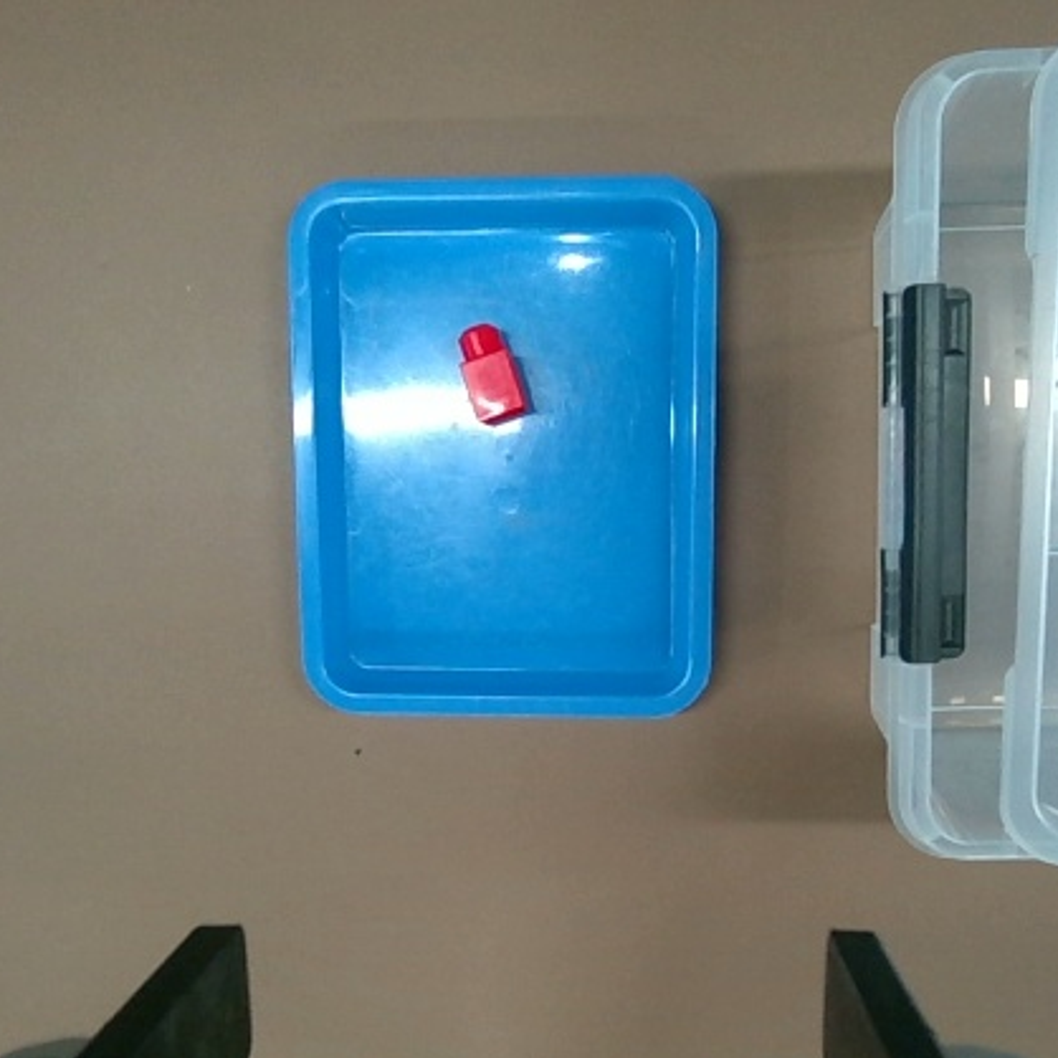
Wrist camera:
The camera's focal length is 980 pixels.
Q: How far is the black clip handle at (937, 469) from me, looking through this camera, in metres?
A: In this image, the depth of the black clip handle at (937, 469) is roughly 0.45 m.
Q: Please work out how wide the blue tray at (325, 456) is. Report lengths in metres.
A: The blue tray at (325, 456) is approximately 0.26 m in width.
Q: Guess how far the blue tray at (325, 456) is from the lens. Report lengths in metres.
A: The camera is separated from the blue tray at (325, 456) by 0.63 m.
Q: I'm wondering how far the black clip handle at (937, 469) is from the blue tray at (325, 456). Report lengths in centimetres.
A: In the real scene, the blue tray at (325, 456) and the black clip handle at (937, 469) are separated by 38 cm, point to point.
